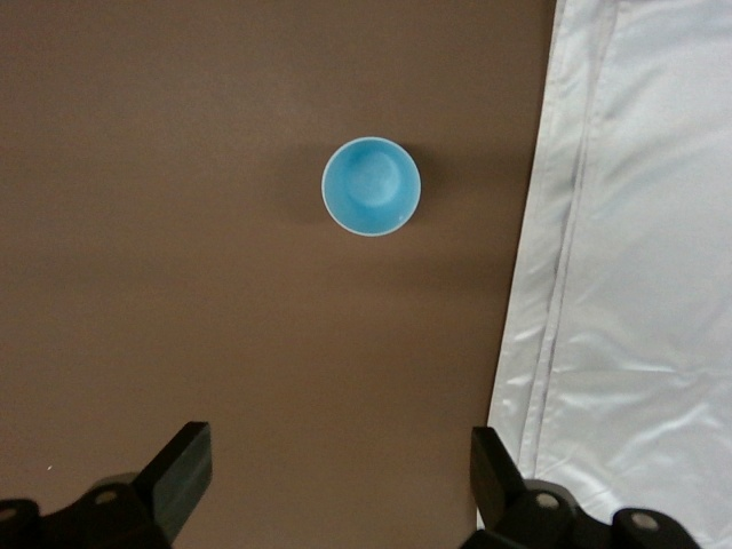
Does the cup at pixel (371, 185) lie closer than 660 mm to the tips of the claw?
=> Yep
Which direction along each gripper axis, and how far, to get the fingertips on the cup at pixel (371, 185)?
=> 11 mm to the right / 127 mm up / 258 mm forward
